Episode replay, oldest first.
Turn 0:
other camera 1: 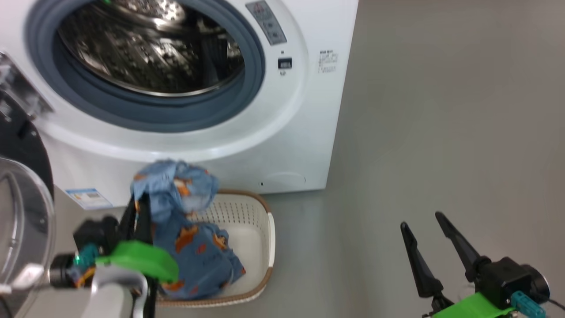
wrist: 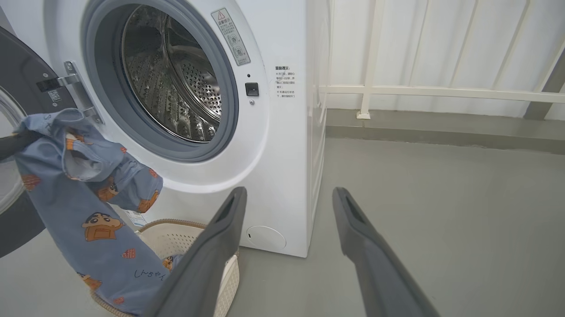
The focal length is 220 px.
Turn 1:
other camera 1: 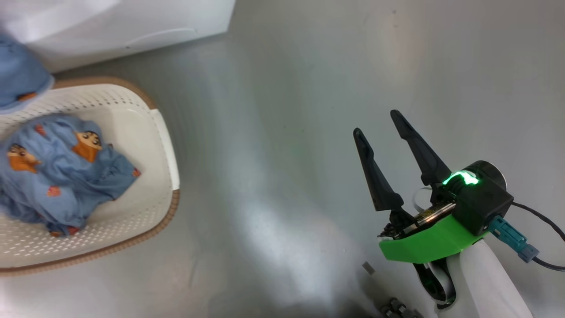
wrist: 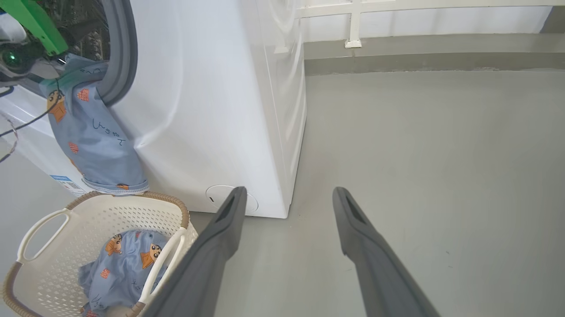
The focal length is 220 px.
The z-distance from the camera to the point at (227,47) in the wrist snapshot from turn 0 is 0.329 meters.
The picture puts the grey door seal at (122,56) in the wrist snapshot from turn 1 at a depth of 0.257 meters.
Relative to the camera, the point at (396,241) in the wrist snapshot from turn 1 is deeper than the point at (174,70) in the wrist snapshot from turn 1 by 0.148 meters.
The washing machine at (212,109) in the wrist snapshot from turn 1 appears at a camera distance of 0.273 meters.
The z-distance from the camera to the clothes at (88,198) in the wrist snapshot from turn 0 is 0.280 meters.
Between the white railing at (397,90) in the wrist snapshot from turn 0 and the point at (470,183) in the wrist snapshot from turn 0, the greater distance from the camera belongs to the white railing at (397,90) in the wrist snapshot from turn 0.
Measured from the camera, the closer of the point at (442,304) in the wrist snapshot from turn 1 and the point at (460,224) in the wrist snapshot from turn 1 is the point at (442,304) in the wrist snapshot from turn 1.
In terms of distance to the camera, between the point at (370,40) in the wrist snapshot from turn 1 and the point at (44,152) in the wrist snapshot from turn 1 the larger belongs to the point at (370,40) in the wrist snapshot from turn 1.
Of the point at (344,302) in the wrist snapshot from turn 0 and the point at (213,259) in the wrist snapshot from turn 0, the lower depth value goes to the point at (213,259) in the wrist snapshot from turn 0.
